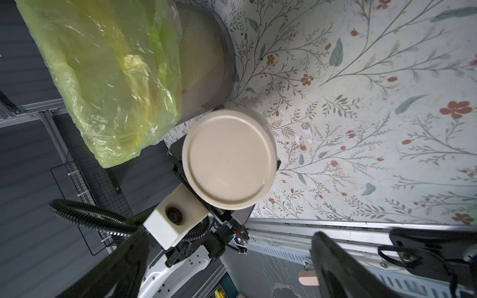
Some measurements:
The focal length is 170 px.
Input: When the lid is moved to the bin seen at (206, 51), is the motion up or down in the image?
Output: up
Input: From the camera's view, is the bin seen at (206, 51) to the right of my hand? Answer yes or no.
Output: No
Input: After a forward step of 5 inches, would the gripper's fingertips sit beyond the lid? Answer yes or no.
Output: Yes
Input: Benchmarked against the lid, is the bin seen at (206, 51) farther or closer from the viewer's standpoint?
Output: farther
